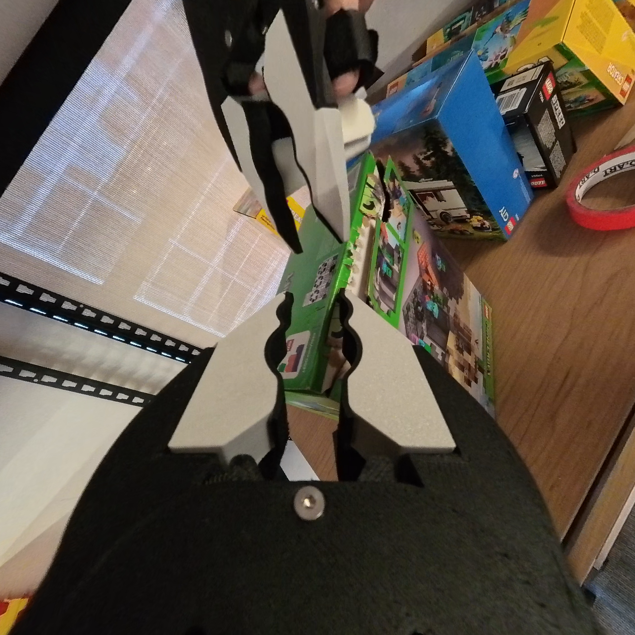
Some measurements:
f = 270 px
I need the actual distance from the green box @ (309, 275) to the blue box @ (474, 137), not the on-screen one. 10.3 inches.
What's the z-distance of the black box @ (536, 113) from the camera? 11.7 inches.
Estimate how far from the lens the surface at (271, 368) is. 3.5 inches.
